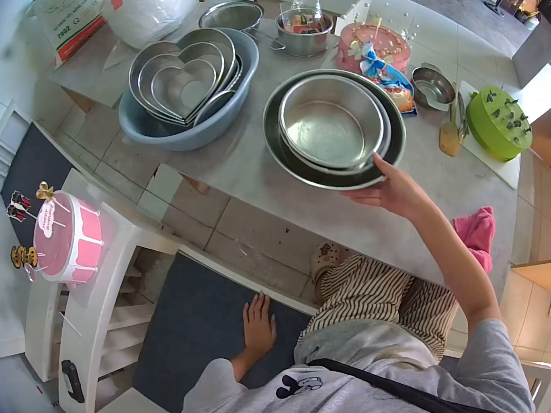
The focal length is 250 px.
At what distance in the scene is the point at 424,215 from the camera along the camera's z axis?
308 mm

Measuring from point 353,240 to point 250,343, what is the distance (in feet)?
1.177

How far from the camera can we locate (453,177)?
17.43 inches

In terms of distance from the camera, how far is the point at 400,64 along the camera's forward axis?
45.4 cm

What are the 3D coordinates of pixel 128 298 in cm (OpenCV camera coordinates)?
(-63.6, 37.9, 85.8)

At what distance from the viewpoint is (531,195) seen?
920 millimetres

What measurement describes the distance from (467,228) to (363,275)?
0.253m

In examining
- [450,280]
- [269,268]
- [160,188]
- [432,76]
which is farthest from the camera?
[160,188]

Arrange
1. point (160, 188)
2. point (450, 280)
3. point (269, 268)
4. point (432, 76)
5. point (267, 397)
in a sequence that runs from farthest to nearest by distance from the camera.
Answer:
point (160, 188)
point (269, 268)
point (432, 76)
point (450, 280)
point (267, 397)

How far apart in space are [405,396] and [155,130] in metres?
0.613

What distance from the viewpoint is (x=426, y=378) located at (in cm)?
18.6

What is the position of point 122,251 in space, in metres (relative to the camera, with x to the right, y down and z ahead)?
(-0.302, 0.086, 0.408)

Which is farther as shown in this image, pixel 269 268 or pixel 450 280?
pixel 269 268

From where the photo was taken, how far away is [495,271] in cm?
38.0

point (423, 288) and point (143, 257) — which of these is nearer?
point (423, 288)

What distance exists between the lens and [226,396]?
0.214 metres

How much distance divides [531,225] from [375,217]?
4.334ft

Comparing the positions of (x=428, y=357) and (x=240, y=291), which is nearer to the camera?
(x=428, y=357)

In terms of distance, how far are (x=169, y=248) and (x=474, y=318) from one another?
0.675 metres

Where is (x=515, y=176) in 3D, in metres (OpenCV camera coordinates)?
(0.626, -0.081, 0.419)

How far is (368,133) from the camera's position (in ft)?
1.403

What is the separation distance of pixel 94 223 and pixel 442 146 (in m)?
0.784

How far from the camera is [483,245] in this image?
35.0cm
